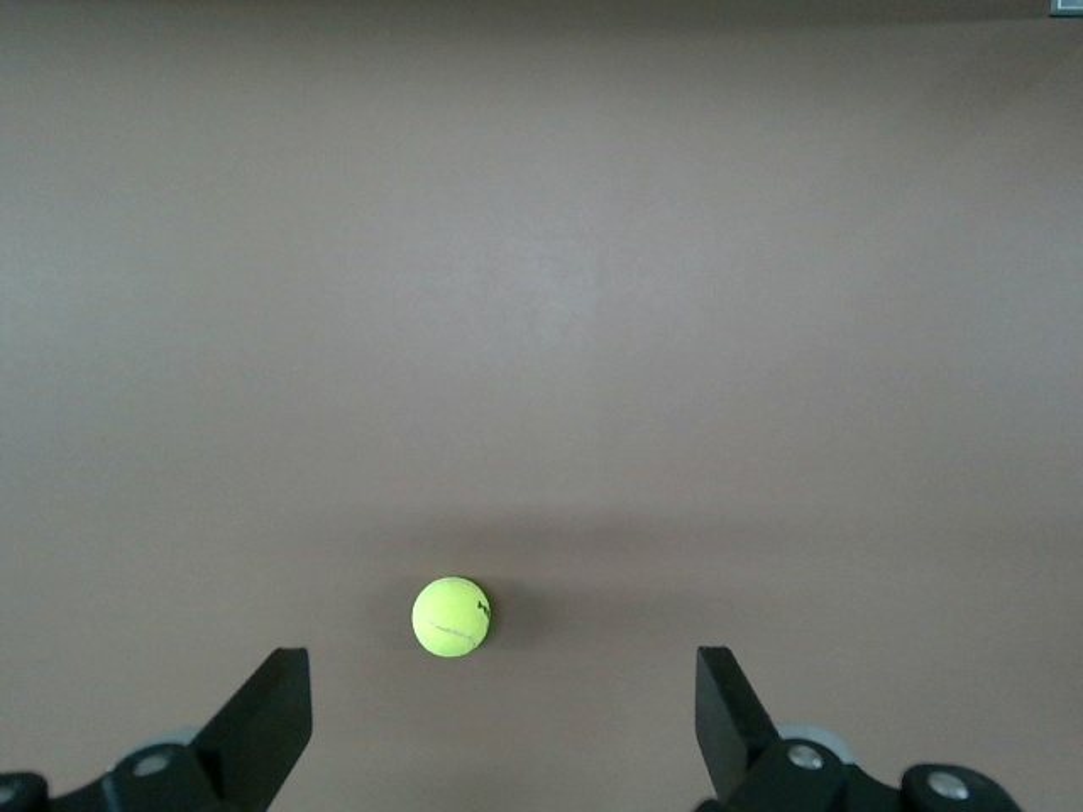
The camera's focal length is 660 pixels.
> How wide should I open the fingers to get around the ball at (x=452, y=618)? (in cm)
Approximately 6.3 centimeters
